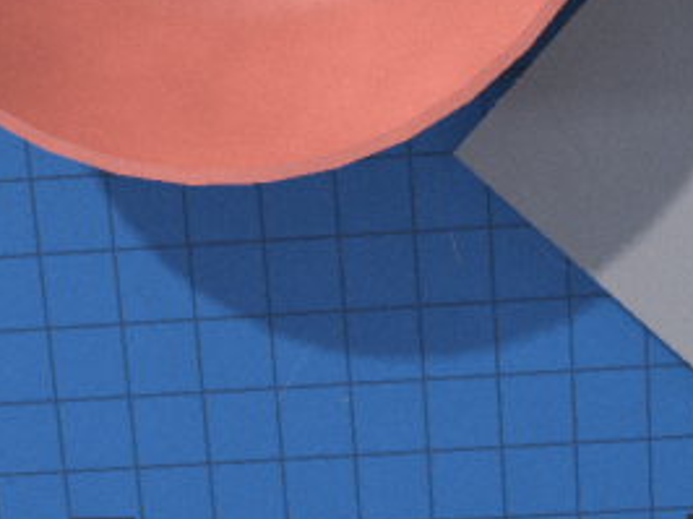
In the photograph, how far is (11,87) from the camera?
230 millimetres

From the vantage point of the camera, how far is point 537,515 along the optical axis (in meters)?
0.277

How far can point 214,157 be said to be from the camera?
22.5 centimetres

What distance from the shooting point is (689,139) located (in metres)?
0.256

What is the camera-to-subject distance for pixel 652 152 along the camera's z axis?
25.7 centimetres

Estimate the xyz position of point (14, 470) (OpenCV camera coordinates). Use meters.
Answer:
(-0.088, 0.056, 0.287)

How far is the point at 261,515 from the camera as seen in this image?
283mm

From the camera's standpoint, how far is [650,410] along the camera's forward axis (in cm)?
27.2

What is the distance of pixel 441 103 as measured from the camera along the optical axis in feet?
0.702

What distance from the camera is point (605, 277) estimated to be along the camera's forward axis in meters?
0.262
